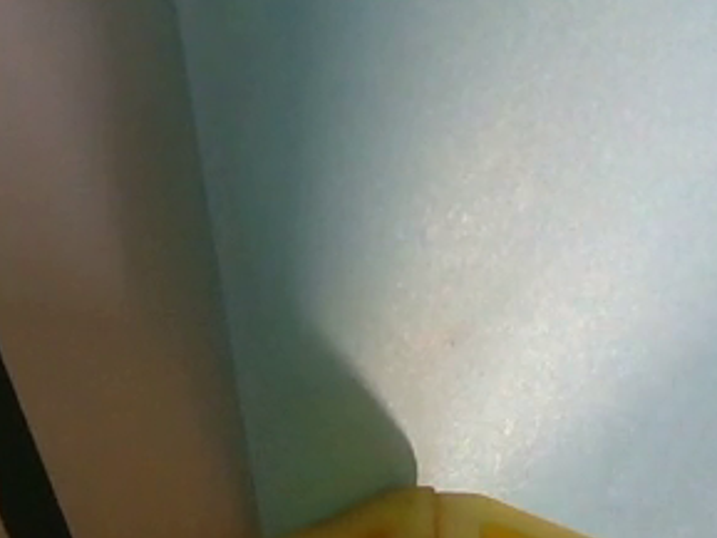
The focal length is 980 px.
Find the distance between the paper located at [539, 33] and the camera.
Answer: 93 mm
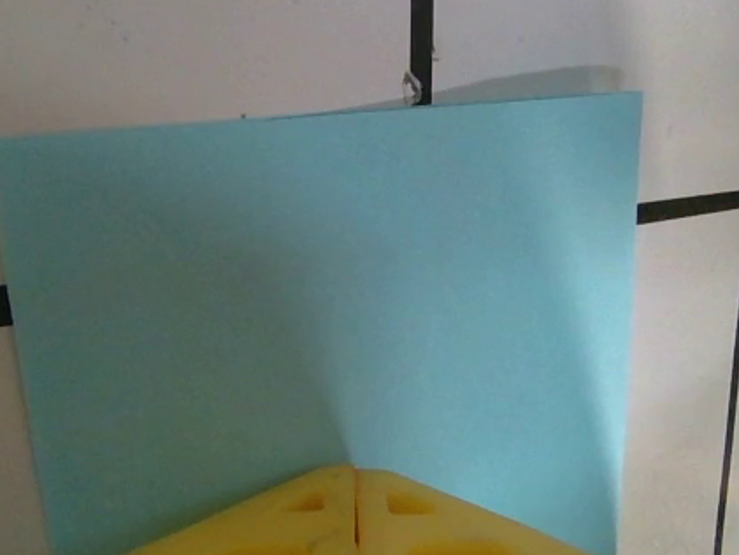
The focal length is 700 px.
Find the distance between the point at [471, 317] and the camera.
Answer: 102 mm
